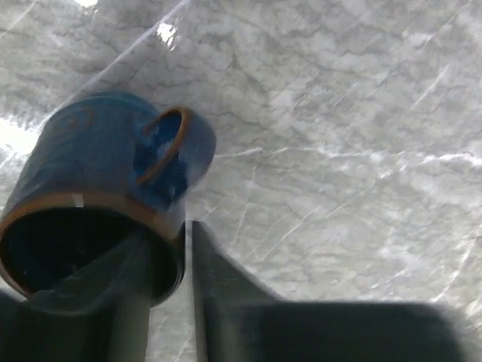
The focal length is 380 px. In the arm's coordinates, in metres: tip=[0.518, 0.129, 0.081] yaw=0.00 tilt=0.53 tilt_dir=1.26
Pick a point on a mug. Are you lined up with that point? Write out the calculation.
Mug: pixel (114, 164)
Going straight down, the gripper lands at: (174, 227)
Error right in the image ≈ -0.021 m
Error up in the image ≈ 0.031 m
Image right, in the arm's axes = (cos(yaw), sin(yaw)) = (cos(0.00), sin(0.00)) = (1.000, 0.000)
Image up, in the arm's axes = (-sin(yaw), cos(yaw)) = (0.000, 1.000)
Move = error right × image right + error up × image up = -0.021 × (1.000, 0.000) + 0.031 × (0.000, 1.000) = (-0.021, 0.031) m
New position = tip + move = (0.518, 0.129) + (-0.021, 0.031) = (0.497, 0.160) m
Distance to move = √((-0.021)² + 0.031²) = 0.037 m
Lined up (within 0.02 m)? 0.037 ≥ 0.02, so no
